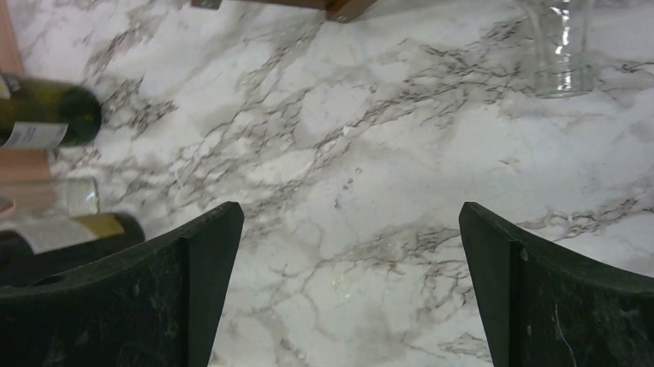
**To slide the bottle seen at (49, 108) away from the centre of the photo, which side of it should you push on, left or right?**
Right

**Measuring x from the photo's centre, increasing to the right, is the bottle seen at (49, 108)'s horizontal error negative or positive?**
Negative

